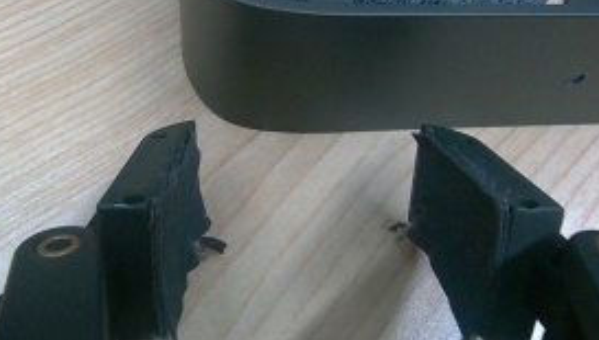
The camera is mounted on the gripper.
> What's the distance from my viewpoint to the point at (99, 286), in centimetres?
5.6
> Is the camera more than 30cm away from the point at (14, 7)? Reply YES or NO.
NO
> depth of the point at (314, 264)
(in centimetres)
10.6
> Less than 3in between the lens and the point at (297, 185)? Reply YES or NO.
NO
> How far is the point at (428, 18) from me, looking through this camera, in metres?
0.089
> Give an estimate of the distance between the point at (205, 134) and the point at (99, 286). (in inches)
2.5
